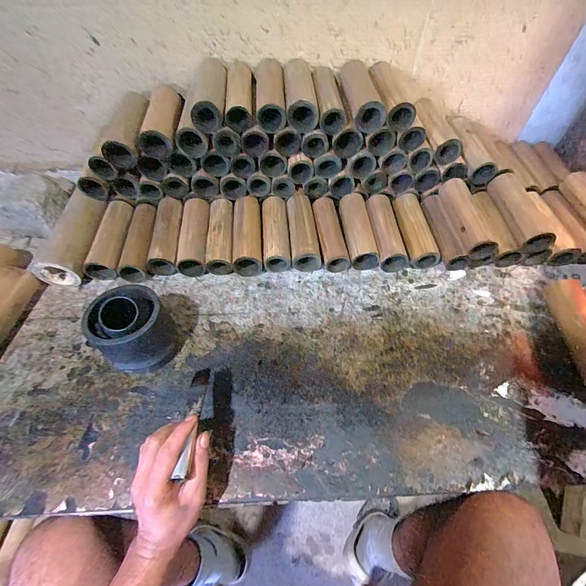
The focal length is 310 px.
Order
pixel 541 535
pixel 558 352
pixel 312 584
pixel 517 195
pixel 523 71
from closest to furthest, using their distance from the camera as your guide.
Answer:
pixel 541 535, pixel 558 352, pixel 517 195, pixel 523 71, pixel 312 584

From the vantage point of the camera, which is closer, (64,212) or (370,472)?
(370,472)

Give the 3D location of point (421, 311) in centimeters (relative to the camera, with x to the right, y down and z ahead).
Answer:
(24.0, 3.4, 56.5)

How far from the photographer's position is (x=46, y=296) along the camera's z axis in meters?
0.557

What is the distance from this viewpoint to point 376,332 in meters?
0.536

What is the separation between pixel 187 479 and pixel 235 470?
82 mm

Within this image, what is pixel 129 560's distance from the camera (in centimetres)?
32.5

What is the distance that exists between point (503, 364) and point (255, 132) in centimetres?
59.3

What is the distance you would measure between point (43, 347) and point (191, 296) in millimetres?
240

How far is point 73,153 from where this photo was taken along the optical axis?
30.68 inches

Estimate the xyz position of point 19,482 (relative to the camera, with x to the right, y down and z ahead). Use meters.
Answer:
(-0.348, 0.242, 0.394)

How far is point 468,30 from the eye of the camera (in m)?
0.594

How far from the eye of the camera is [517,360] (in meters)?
0.503

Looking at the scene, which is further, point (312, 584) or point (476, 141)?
point (312, 584)

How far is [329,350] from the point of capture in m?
0.515

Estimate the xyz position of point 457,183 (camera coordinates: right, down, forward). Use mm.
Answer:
(329, -218, 611)

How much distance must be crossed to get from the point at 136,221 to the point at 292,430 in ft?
1.644

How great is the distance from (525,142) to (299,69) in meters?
0.589

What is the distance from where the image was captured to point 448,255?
59.4 centimetres

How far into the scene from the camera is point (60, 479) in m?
0.395

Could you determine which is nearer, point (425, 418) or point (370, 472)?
point (370, 472)

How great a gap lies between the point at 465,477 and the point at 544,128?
2.680 feet

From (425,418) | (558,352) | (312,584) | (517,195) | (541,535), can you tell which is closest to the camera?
(541,535)
